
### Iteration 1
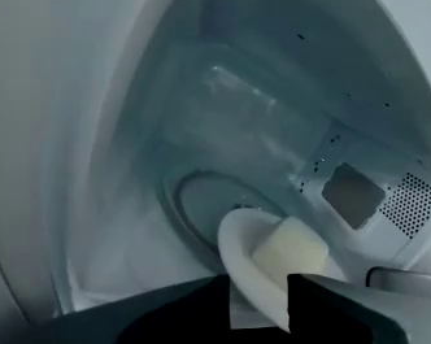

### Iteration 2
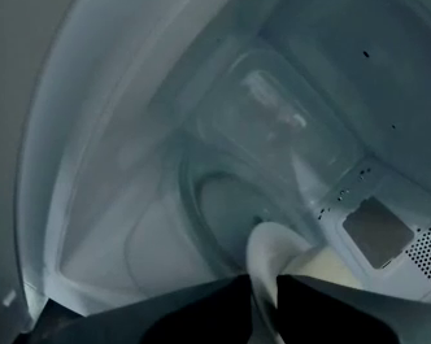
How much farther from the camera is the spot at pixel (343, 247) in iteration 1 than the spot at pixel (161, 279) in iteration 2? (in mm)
132 mm
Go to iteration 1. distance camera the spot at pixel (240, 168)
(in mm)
353 mm
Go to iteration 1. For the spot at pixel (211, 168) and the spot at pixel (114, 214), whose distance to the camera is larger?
The spot at pixel (211, 168)
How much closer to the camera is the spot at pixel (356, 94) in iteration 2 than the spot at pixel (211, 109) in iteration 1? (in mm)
129 mm
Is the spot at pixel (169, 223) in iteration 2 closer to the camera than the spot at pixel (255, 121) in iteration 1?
Yep
